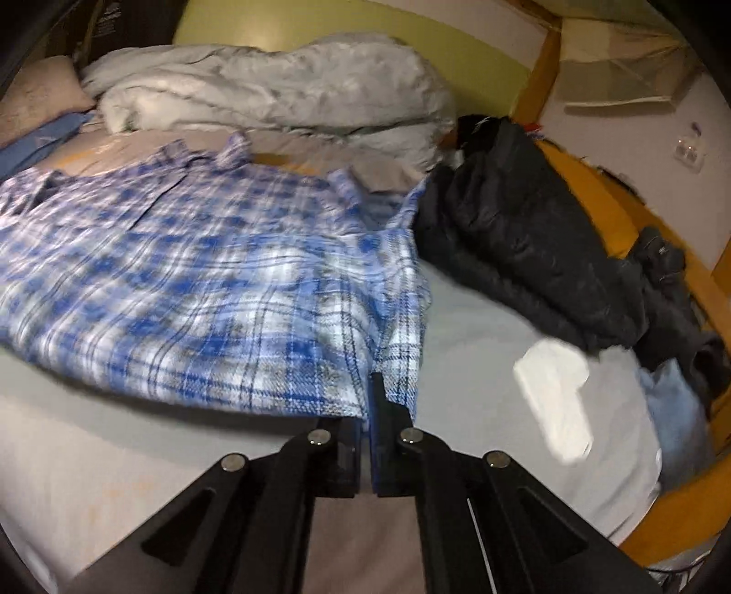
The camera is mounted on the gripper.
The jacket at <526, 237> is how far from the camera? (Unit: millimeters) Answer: Approx. 225 mm.
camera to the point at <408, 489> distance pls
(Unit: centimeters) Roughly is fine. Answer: Approx. 7 cm.
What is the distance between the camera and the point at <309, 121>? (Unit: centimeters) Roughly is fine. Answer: Approx. 56 cm.
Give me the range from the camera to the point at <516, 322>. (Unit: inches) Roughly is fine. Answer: Approx. 10 in.
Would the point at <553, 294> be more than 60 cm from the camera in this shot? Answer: No.
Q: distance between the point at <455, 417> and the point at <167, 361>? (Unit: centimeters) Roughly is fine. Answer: Approx. 17 cm.
